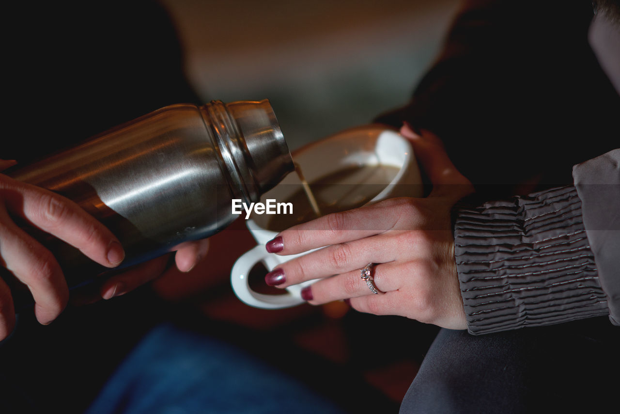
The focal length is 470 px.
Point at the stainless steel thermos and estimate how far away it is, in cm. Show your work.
Location: (164, 177)
Edges: (30, 229), (281, 137)
Size in pixels = √((281 - 30)² + (229 - 137)²) = 267 px
Actual size ≈ 15.0 cm
Distance from the camera = focal length × actual size / size in pixels = 470 × 15.0 / 267 = 26.4 cm
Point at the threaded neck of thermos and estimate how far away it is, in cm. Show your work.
Location: (250, 145)
Edges: (228, 103), (271, 187)
Size in pixels = √((271 - 228)² + (187 - 103)²) = 94 px
Actual size ≈ 5.4 cm
Distance from the camera = focal length × actual size / size in pixels = 470 × 5.4 / 94 = 27.0 cm
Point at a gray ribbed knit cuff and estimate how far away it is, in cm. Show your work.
Location: (526, 263)
Edges: (456, 253), (596, 272)
Size in pixels = √((596 - 456)² + (272 - 253)²) = 141 px
Actual size ≈ 8.2 cm
Distance from the camera = focal length × actual size / size in pixels = 470 × 8.2 / 141 = 27.3 cm
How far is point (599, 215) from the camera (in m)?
0.253
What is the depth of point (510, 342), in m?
0.274
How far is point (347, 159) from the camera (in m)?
0.402
